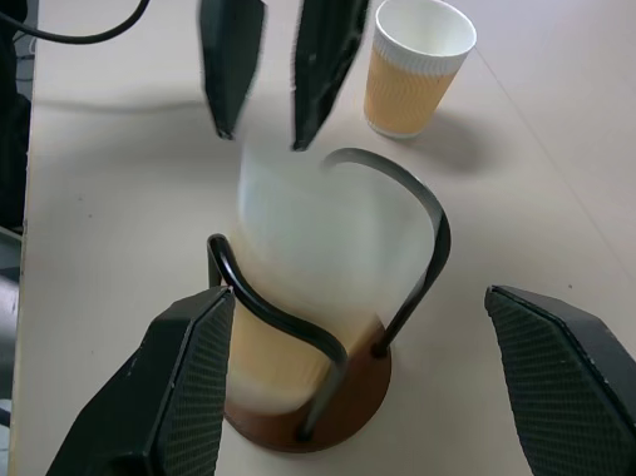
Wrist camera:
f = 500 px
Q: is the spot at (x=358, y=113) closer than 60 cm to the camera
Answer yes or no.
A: Yes.
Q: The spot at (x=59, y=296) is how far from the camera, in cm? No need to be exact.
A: Close to 28 cm.
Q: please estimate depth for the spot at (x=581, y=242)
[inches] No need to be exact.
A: The camera is 14 in from the spot at (x=581, y=242).
